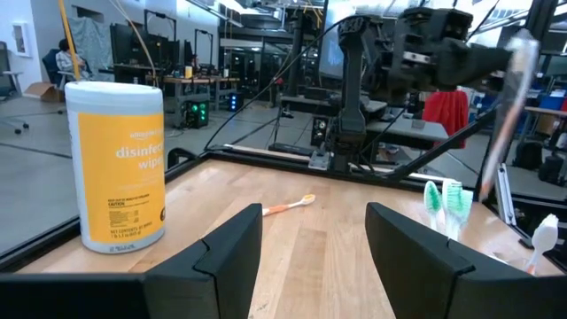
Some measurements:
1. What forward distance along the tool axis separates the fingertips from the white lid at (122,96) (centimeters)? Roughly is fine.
23 cm or so.
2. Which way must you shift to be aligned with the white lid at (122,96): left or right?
That's left.
